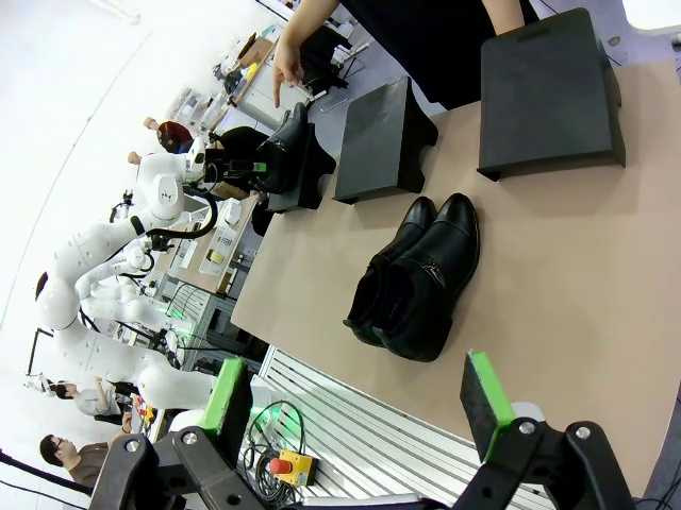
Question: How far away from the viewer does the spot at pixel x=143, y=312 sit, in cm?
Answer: 200.0

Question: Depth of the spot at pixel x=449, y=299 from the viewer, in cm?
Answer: 52.3

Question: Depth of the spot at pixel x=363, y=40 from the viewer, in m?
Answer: 4.022

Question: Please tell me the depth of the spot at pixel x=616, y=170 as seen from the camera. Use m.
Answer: 0.404

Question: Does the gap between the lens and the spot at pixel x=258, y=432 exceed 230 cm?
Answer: no

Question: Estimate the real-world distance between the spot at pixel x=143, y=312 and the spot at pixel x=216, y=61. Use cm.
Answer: 432.3

